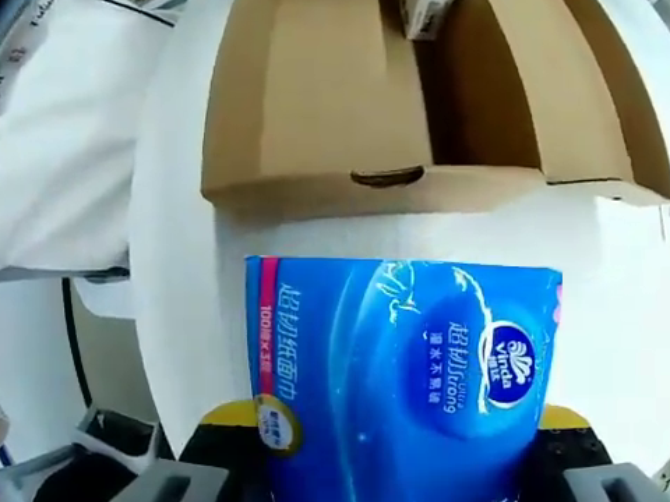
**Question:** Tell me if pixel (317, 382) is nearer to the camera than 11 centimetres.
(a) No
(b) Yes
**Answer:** b

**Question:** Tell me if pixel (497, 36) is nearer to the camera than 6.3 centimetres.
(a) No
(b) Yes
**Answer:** a

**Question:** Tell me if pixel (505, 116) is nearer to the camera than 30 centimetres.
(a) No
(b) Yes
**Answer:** b

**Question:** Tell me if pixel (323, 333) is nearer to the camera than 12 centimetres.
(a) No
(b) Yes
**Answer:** b

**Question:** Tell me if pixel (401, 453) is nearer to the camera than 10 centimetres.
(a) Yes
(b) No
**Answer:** a

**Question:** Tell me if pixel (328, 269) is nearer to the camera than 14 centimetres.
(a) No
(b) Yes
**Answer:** b

